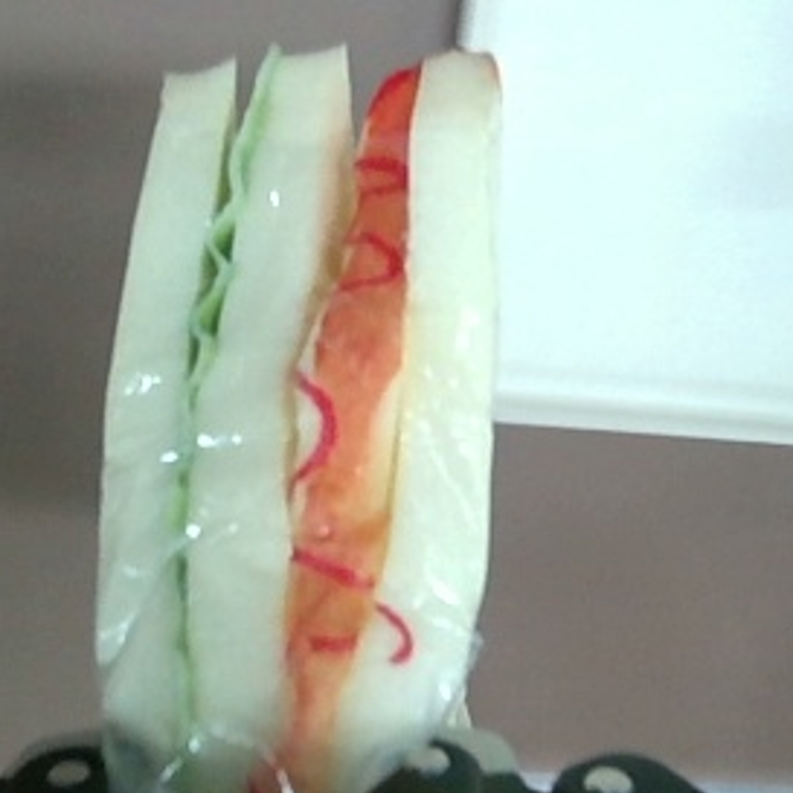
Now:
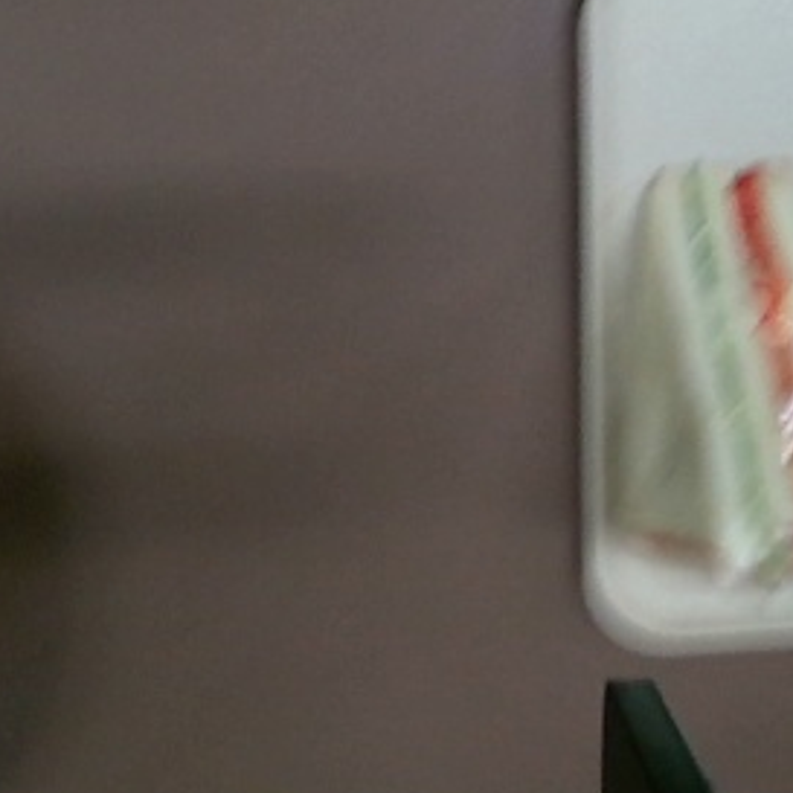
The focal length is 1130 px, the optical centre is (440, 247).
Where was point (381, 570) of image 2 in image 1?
hidden
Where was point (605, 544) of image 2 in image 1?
hidden
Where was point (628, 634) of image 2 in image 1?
hidden
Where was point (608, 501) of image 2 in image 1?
hidden
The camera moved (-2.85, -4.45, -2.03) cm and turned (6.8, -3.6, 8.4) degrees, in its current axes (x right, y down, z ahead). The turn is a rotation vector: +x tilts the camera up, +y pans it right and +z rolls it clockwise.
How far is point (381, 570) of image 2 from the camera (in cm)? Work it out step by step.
Same point in image 1: hidden, so can't triangulate
Depth ≈ 42.2 cm
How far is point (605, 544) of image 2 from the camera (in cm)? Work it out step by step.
Same point in image 1: hidden, so can't triangulate
Depth ≈ 42.4 cm
